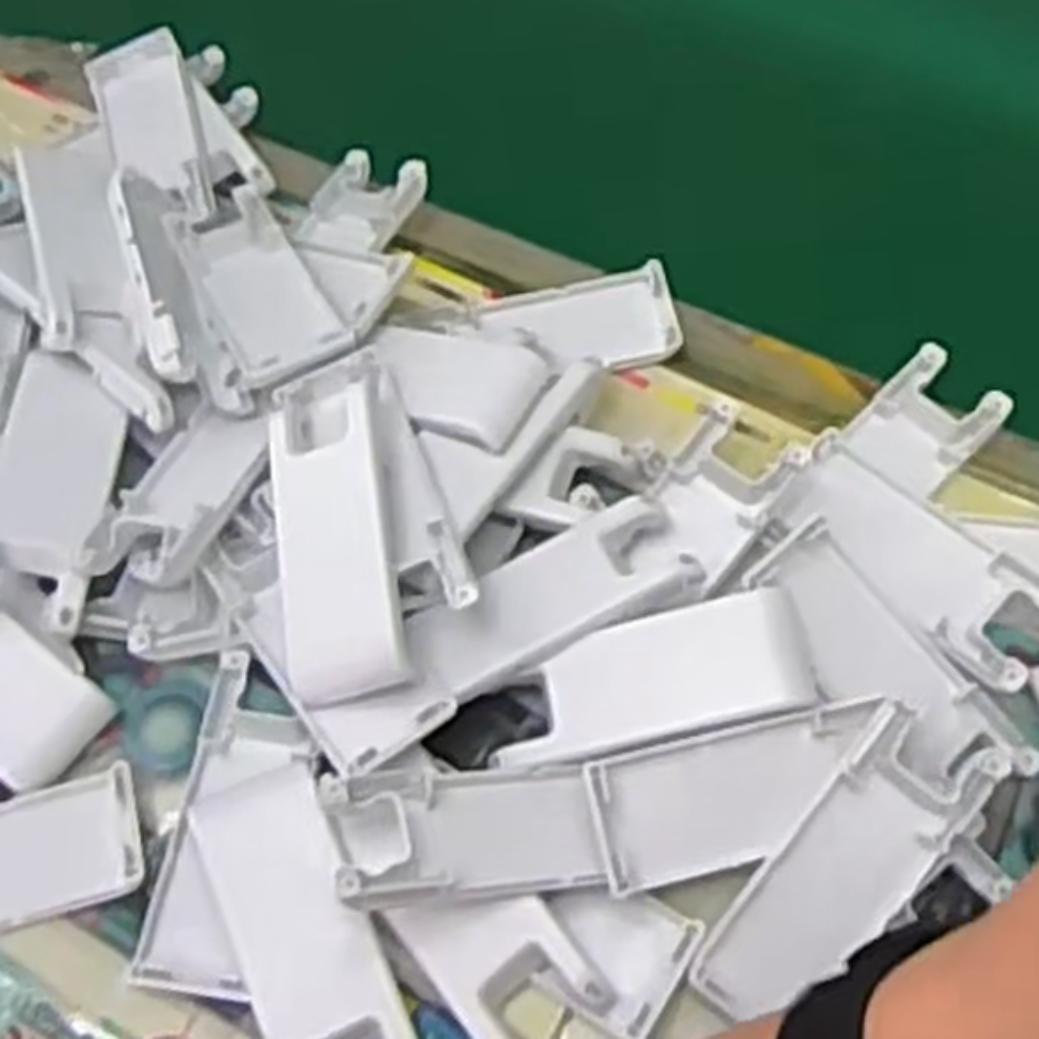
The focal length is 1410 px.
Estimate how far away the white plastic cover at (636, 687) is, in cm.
44.5
